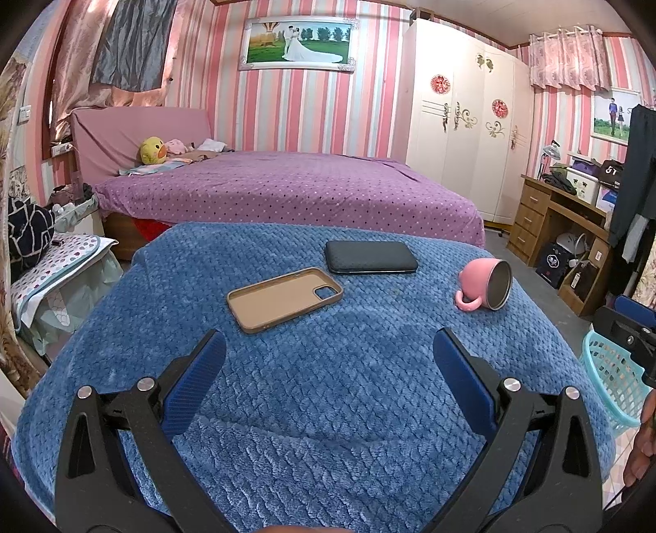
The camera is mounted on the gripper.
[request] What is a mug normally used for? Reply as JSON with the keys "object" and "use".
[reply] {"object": "mug", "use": "holding drinks such as coffee or tea"}
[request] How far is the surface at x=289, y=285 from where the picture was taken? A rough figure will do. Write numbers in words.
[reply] three hundred forty-nine millimetres
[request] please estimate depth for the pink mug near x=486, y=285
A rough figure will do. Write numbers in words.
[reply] three hundred five millimetres
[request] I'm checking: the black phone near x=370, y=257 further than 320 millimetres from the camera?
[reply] yes
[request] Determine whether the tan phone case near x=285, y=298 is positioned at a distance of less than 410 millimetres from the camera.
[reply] yes
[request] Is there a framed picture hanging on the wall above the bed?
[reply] Yes, a framed picture hangs on the wall above the bed.
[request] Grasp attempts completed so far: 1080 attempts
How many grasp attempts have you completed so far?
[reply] I have completed 1080 grasp attempts so far.
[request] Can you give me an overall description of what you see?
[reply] You are in a bedroom with striped wallpaper, a large bed and a tall wardrobe. In front of your gripper is a surface covered with a blue textured blanket, holding a few small everyday items. Framed pictures hang on the walls, and a wooden desk stands off to the right.
